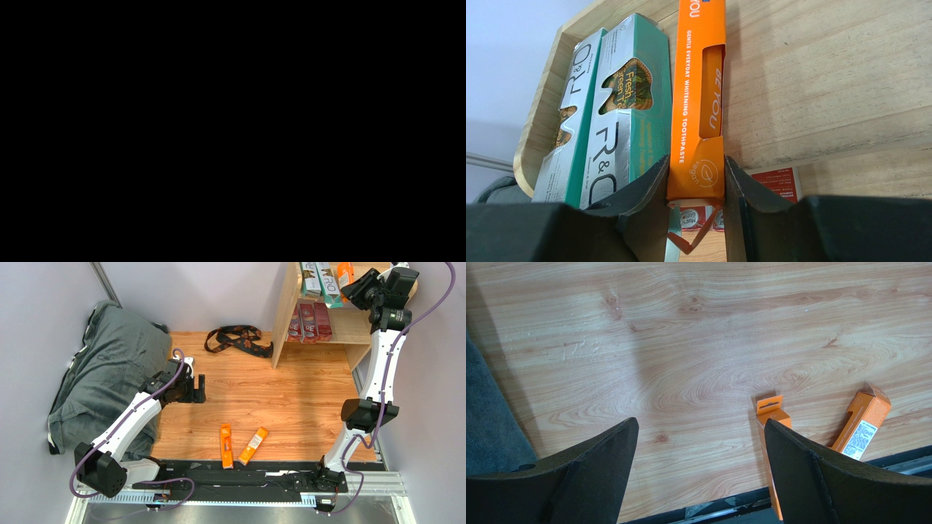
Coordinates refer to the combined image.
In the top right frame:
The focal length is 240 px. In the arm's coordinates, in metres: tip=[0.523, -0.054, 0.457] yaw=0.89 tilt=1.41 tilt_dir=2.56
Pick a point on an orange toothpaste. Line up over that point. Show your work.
Orange toothpaste: pixel (698, 82)
Where the gripper would land: (710, 166)
Offset right in the image ≈ 0.025 m (measured parallel to the ground, though from here the point appears left of the landing spot)
Offset up in the image ≈ 0.024 m
Image right, in the arm's axes = (cos(yaw), sin(yaw)) = (cos(0.89), sin(0.89)) = (0.629, 0.777)
Image up, in the arm's axes = (-sin(yaw), cos(yaw)) = (-0.777, 0.629)
Move = offset right × image right + offset up × image up = 0.025 × (0.629, 0.777) + 0.024 × (-0.777, 0.629) = (-0.003, 0.035) m
New position = tip + move = (0.523, -0.054) + (-0.003, 0.035) = (0.520, -0.019) m
Distance to move = √((-0.003)² + 0.035²) = 0.035 m
Lined up already (within 0.02 m)? 0.035 ≥ 0.02, so no
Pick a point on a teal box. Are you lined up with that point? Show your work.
Teal box: pixel (636, 109)
Where the gripper would land: (710, 166)
Offset right in the image ≈ -0.037 m
Offset up in the image ≈ 0.038 m
Image right, in the arm's axes = (cos(yaw), sin(yaw)) = (cos(0.89), sin(0.89)) = (0.629, 0.777)
Image up, in the arm's axes = (-sin(yaw), cos(yaw)) = (-0.777, 0.629)
Move = offset right × image right + offset up × image up = -0.037 × (0.629, 0.777) + 0.038 × (-0.777, 0.629) = (-0.053, -0.005) m
New position = tip + move = (0.523, -0.054) + (-0.053, -0.005) = (0.470, -0.059) m
Distance to move = √((-0.053)² + (-0.005)²) = 0.053 m
Lined up (within 0.02 m)? 0.053 ≥ 0.02, so no
